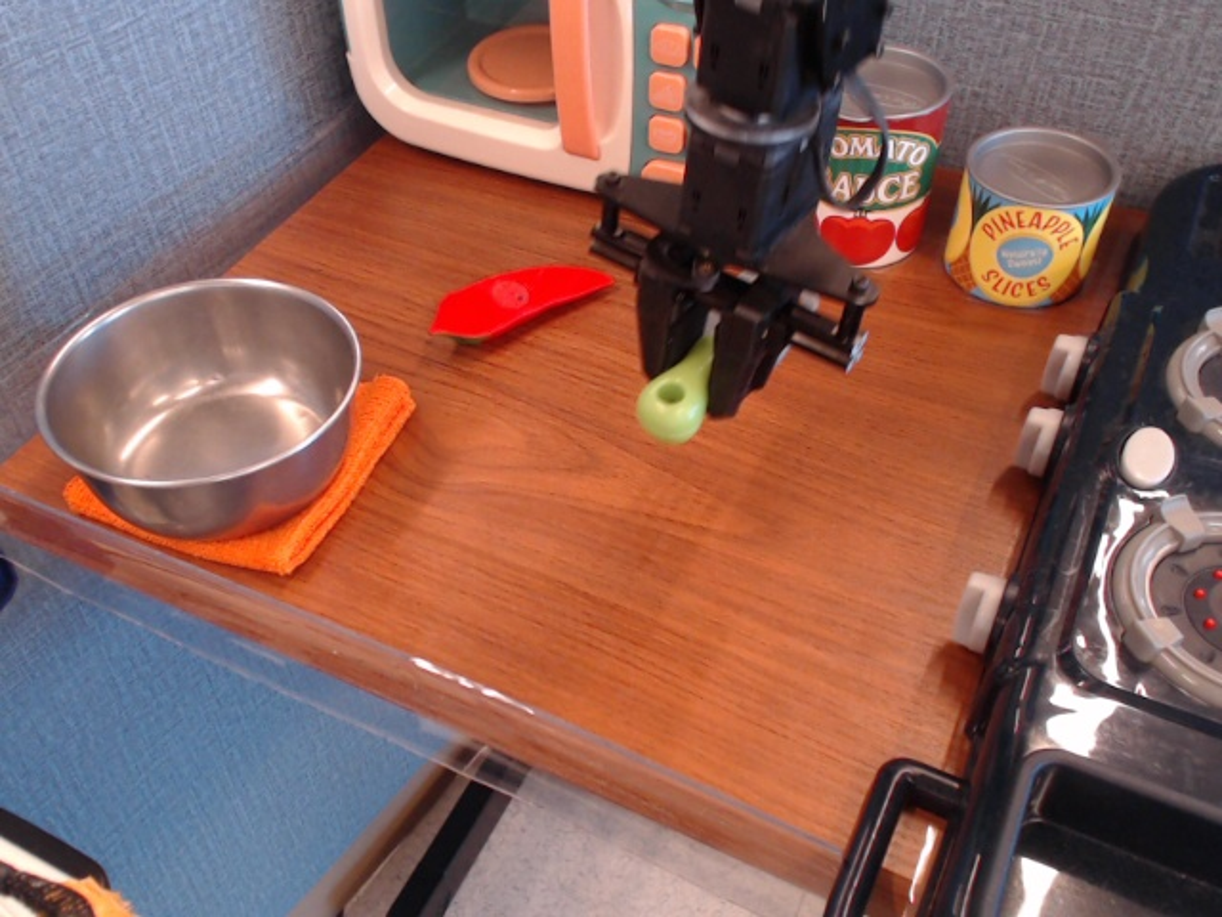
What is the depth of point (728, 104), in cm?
32.6
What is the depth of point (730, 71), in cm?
32.0
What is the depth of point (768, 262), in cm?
35.5
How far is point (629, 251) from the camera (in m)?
0.39
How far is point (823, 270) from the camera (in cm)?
35.4
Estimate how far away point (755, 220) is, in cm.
34.5
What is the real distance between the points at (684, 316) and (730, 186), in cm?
6.4
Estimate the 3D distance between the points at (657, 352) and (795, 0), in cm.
13.1
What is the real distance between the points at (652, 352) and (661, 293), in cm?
2.7
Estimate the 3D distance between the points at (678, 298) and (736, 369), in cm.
3.1
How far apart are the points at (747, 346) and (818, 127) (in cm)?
7.0
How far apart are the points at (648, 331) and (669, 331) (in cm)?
0.7
